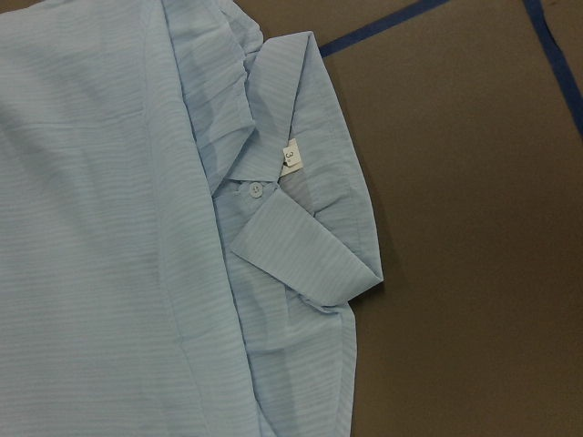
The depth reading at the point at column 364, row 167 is thirty-one centimetres.
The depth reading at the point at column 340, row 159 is thirty-one centimetres.
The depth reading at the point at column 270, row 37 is thirty-four centimetres.
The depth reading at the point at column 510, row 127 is twenty-eight centimetres.
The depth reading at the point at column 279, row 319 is thirty-one centimetres.
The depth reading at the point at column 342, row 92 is thirty-two centimetres.
